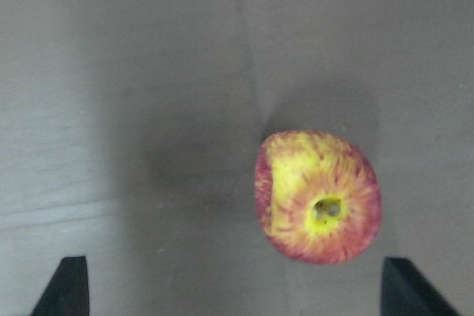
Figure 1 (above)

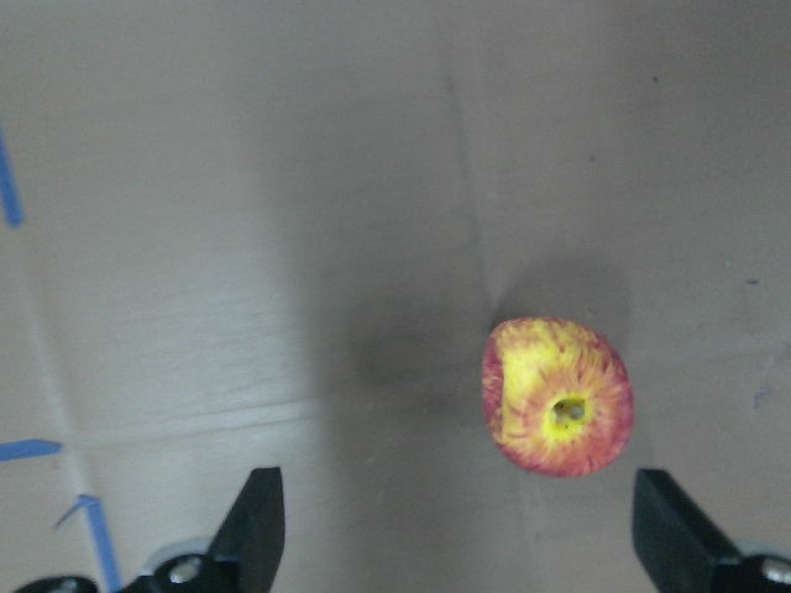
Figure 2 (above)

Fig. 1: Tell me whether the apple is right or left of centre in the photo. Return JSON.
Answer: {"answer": "right"}
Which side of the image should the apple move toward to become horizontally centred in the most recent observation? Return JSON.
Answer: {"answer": "left"}
